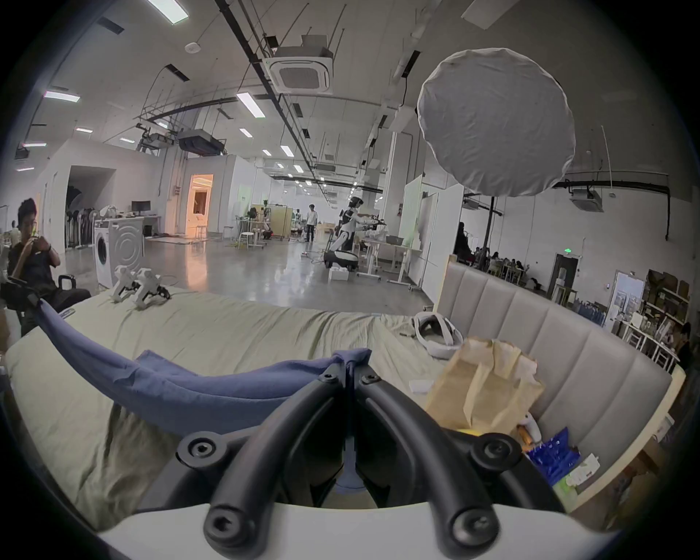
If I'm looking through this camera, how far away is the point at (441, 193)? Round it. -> 10 feet
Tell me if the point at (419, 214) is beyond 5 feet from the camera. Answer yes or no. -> yes
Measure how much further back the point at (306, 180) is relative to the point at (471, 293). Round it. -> 19 feet
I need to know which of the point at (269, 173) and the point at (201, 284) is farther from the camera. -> the point at (269, 173)
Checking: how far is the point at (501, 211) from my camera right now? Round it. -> 23 feet
